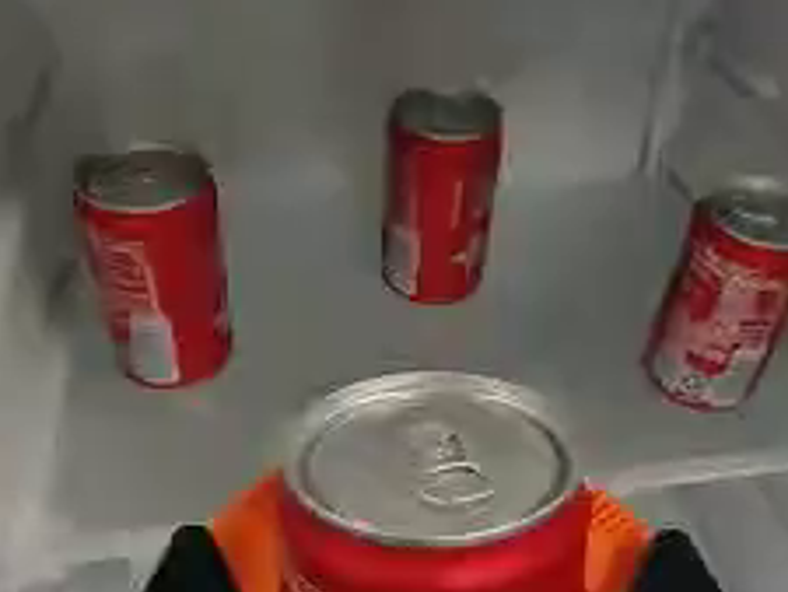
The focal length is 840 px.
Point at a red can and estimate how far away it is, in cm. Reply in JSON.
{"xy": [446, 138], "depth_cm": 38.7}
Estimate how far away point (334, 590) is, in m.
0.136
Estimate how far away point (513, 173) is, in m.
0.556
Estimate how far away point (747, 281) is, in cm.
35.8
